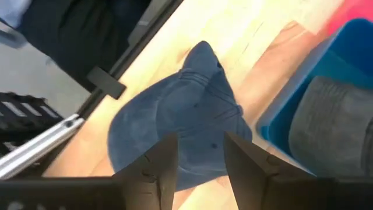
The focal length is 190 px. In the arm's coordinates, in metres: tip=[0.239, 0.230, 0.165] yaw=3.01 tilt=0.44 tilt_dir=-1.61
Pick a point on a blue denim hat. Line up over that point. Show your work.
Blue denim hat: pixel (174, 117)
Where the gripper would land: (197, 128)
Gap right in the picture ≈ -0.029 m
Gap up in the picture ≈ 0.015 m
Picture right, in the arm's axes = (cos(yaw), sin(yaw)) = (cos(3.01), sin(3.01)) = (-0.991, 0.131)
Picture up, in the arm's axes = (-sin(yaw), cos(yaw)) = (-0.131, -0.991)
Move = gap right × picture right + gap up × picture up = -0.029 × (-0.991, 0.131) + 0.015 × (-0.131, -0.991) = (0.027, -0.019) m
New position = tip + move = (0.239, 0.230) + (0.027, -0.019) = (0.266, 0.211) m
Distance to move = √(0.027² + (-0.019)²) = 0.033 m
Lined up before the move (within 0.02 m)? 0.033 ≥ 0.02, so no
